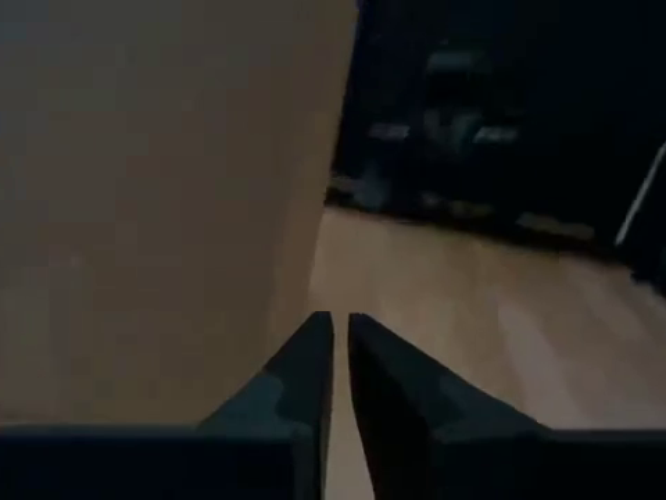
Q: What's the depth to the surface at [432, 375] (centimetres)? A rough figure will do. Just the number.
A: 7
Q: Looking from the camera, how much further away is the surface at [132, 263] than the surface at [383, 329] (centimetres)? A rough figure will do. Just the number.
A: 11
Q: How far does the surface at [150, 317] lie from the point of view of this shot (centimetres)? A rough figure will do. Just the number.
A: 21
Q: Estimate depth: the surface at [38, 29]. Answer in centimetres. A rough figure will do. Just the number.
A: 17
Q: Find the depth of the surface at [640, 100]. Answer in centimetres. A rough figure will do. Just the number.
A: 67
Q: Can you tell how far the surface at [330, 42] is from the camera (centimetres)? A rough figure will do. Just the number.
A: 16
